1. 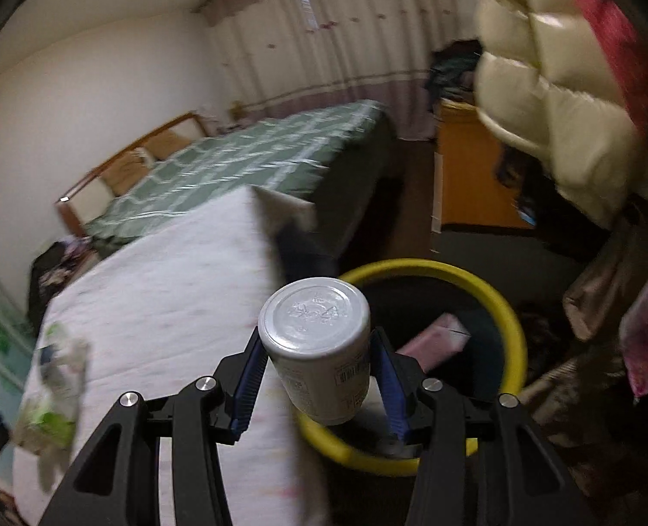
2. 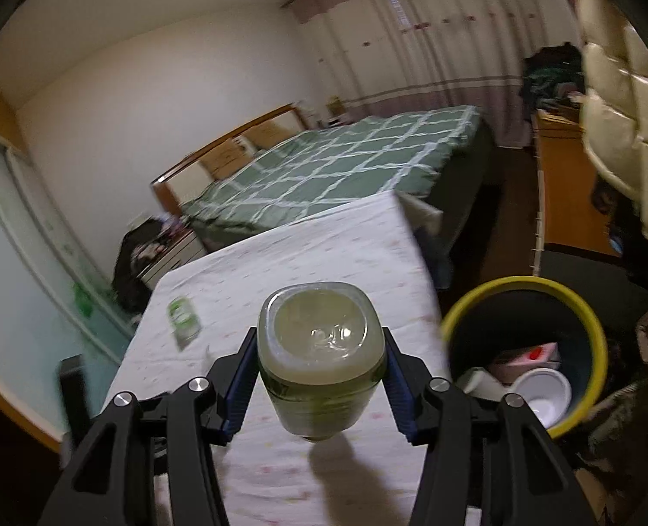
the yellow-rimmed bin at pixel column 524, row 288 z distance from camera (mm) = 298
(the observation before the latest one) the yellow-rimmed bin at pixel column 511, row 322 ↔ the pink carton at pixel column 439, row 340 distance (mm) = 88
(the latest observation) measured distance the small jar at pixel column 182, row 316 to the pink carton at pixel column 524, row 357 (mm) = 558
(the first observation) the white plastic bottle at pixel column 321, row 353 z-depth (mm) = 88
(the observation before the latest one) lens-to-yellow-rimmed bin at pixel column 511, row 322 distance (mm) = 207
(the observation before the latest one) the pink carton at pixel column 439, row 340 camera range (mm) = 272
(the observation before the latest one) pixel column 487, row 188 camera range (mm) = 594
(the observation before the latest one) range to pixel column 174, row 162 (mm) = 2013
